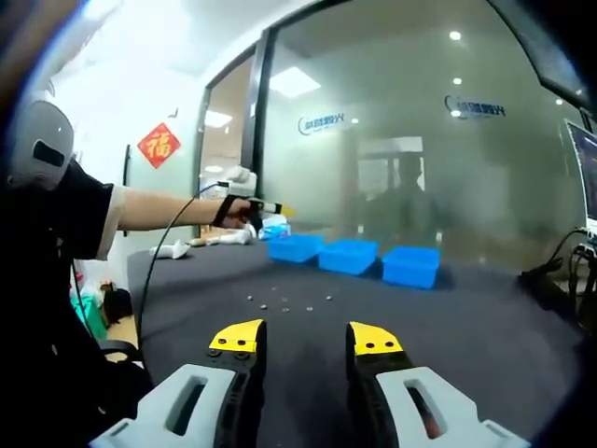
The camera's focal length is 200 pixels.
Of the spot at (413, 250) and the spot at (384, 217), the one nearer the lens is the spot at (413, 250).
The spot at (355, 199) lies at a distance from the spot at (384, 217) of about 0.130 meters.
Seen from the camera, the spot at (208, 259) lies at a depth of 0.534 meters.
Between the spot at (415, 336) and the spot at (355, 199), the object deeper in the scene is the spot at (355, 199).
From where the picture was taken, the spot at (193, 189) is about 1.602 meters away.
